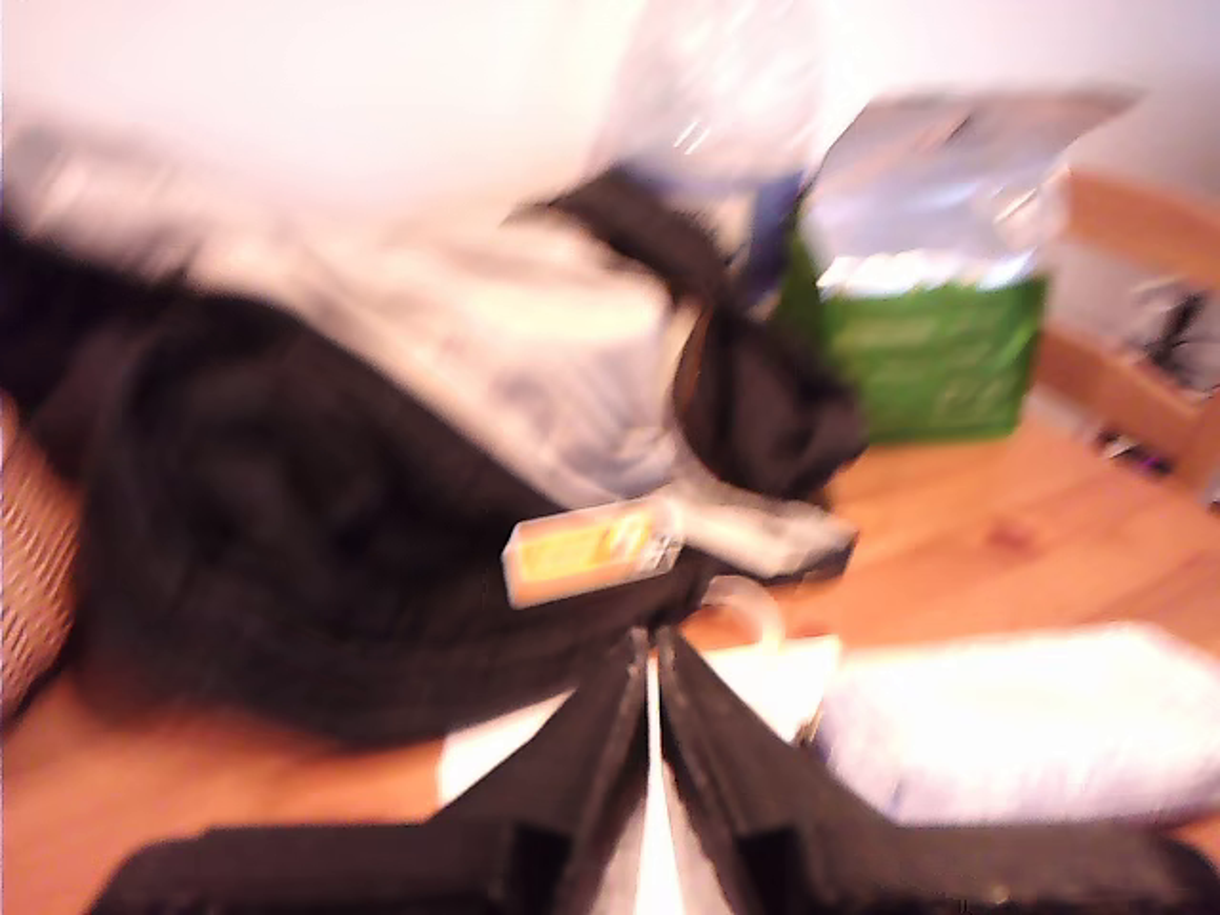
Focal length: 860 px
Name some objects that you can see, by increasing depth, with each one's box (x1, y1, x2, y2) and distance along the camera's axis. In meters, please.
white plastic package: [814, 623, 1220, 825]; 0.366 m
brown woven basket: [0, 393, 78, 721]; 0.398 m
black and gray jacket: [0, 122, 864, 742]; 0.422 m
white paper: [438, 637, 841, 804]; 0.442 m
green and silver bag: [774, 92, 1130, 442]; 0.585 m
clear plastic bag: [591, 0, 820, 303]; 0.642 m
wooden chair: [1035, 172, 1220, 496]; 0.714 m

